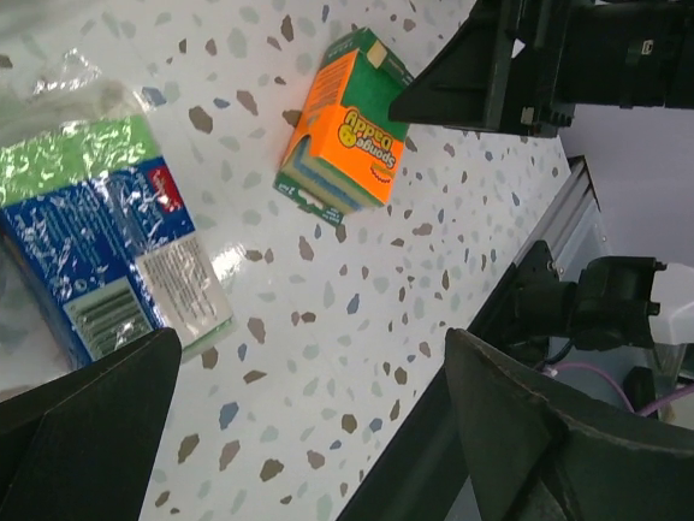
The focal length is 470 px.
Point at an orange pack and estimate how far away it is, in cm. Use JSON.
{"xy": [345, 147], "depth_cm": 32.7}
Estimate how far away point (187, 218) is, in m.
0.23
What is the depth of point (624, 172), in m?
0.69
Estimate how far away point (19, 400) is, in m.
0.09
